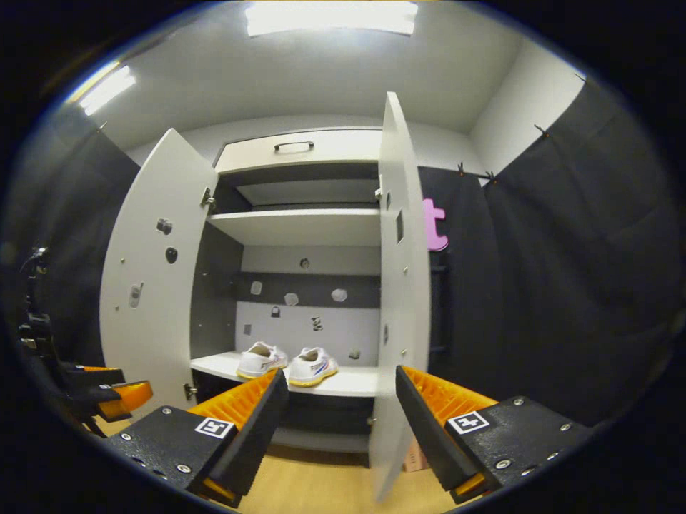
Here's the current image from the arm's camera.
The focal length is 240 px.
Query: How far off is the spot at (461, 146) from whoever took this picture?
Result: 68.0 in
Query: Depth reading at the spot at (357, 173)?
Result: 24.3 in
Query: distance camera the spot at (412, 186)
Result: 9.2 in
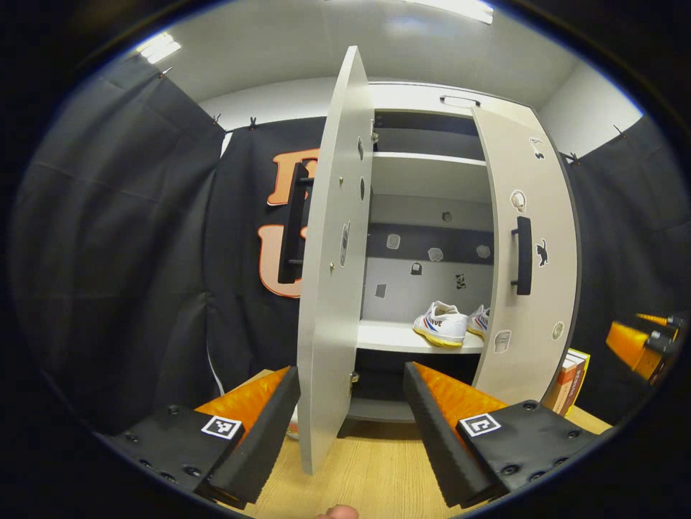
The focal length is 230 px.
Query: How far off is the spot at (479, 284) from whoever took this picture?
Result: 25.2 in
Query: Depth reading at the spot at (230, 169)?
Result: 37.5 in
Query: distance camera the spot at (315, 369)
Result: 7.5 in
